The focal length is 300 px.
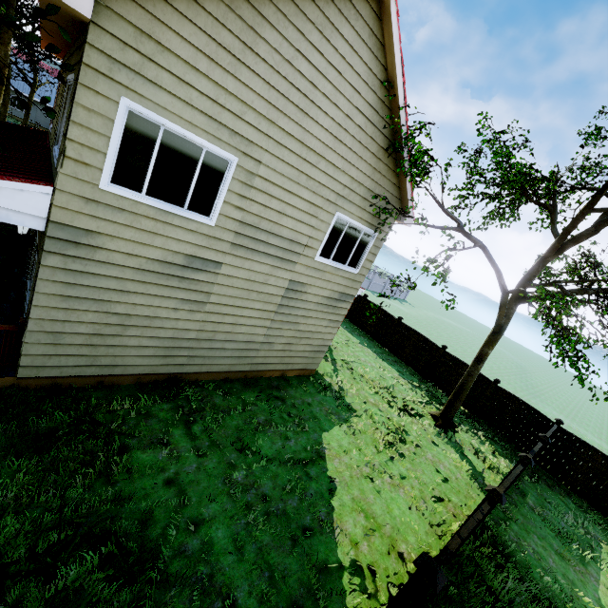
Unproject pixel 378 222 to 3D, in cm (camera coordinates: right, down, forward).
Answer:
(216, -235, 880)

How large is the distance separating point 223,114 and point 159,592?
7.22 m

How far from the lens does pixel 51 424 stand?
204 inches

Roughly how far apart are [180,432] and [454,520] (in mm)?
6913

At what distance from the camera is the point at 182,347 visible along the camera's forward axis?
23.7 ft

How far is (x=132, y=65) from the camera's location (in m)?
4.37

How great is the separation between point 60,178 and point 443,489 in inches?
429

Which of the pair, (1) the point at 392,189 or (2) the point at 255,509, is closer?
(2) the point at 255,509

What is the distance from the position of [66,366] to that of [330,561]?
19.8ft

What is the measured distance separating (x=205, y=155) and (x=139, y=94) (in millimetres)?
1269

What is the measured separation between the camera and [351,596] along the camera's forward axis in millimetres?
4895

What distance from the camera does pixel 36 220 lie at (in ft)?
15.2

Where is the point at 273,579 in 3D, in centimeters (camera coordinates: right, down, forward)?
(-47, 419, 462)

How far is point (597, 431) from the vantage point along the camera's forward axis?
77.1 feet

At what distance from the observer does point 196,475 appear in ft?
18.4

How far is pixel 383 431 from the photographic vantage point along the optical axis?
9.34m

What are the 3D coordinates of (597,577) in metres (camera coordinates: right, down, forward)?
(7.58, 7.06, 7.86)

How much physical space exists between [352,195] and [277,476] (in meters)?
6.93

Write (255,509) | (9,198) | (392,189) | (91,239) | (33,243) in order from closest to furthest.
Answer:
(9,198) < (91,239) < (255,509) < (33,243) < (392,189)

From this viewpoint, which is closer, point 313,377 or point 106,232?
point 106,232

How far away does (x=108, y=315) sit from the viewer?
5.89 meters

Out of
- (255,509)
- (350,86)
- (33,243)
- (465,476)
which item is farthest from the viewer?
(465,476)

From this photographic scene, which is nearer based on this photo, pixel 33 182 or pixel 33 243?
pixel 33 182
